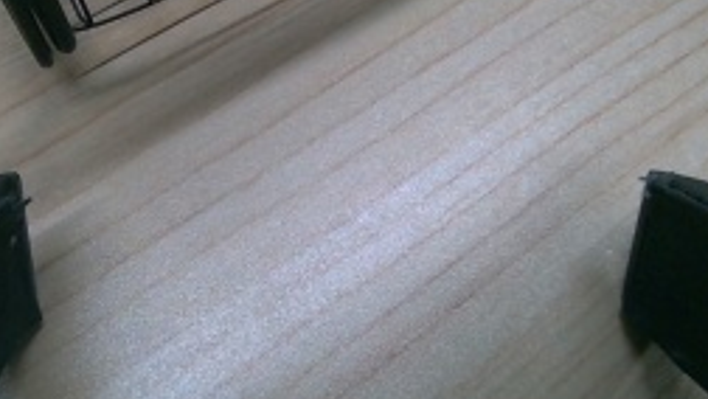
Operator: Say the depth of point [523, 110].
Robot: 120 mm, roughly.
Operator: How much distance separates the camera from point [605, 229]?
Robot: 113 mm or so.
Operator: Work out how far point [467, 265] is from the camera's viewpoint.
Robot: It's about 107 mm away.
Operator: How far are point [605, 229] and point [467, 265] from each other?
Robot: Somewhere around 26 mm.
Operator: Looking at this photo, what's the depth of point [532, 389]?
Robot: The camera is 101 mm from point [532, 389].
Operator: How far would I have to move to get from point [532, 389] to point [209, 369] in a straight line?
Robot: I get 50 mm.
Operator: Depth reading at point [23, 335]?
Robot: I'd say 87 mm.
